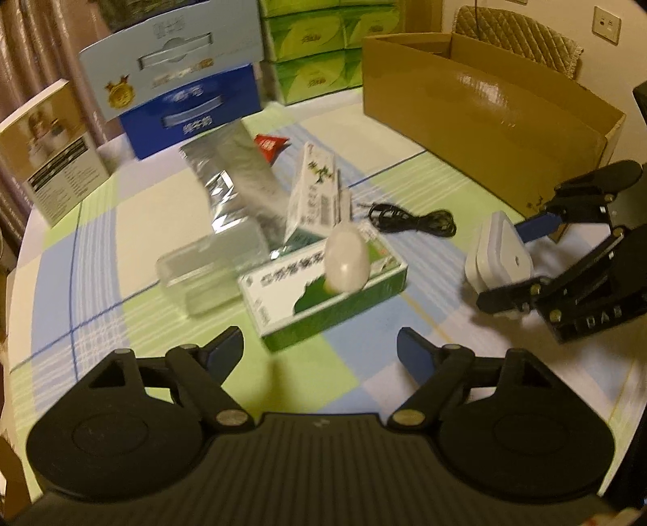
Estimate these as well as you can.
1. Say the depth of the surface at (241,266). A rough figure will do.
0.22 m
2. For this image, determine the depth of the surface at (151,119). A rough figure will do.
0.38 m
3. Determine whether the surface at (204,327) is positioned farther from the camera than the surface at (389,214). Write 1 for yes and 0 for no.
0
4. Estimate the distance from the camera to the surface at (500,242). A rough figure will do.
0.18 m
5. how far is the surface at (389,214) from the surface at (325,317) in real life
A rough figure will do.
0.13 m
6. Camera-to-surface at (370,264) range? A rough figure will do.
0.22 m
7. Compute the depth of the surface at (325,317) in camera coordinates. A rough figure will do.
0.21 m
8. From the surface at (204,327), how far is the surface at (500,242)? A rough figure will do.
0.23 m
